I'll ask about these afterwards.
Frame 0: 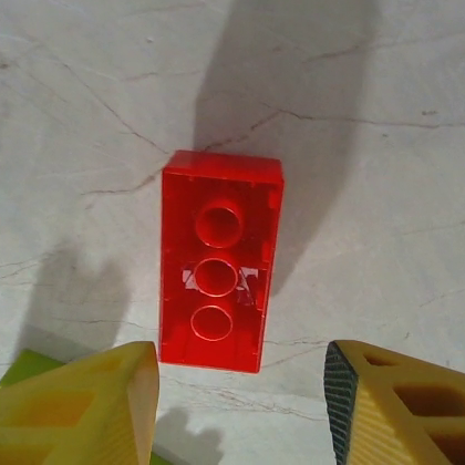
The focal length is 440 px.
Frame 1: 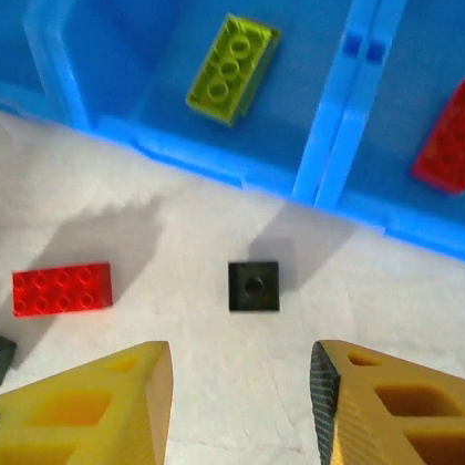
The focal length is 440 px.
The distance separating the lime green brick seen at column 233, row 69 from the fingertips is 0.22m.
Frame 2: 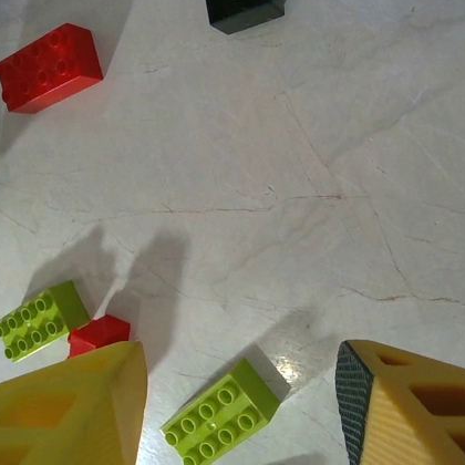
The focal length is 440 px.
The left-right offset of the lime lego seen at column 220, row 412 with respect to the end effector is 0.01m to the left.
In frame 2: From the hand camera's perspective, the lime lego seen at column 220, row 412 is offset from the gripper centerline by 0.13m down.
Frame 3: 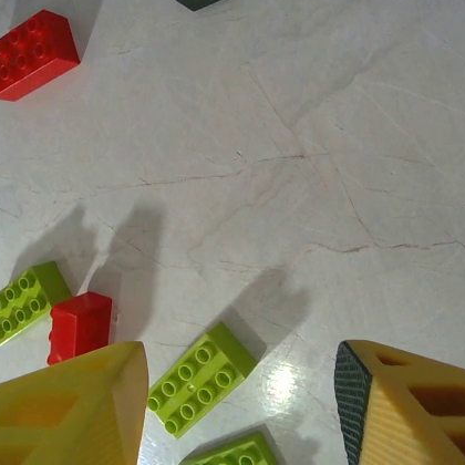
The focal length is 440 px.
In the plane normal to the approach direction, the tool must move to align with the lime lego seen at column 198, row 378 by 0.02m to the left and 0.12m down.
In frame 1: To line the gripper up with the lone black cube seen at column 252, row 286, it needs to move 0.01m to the right.
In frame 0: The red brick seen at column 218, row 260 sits 0.03m from the gripper's fingertips.
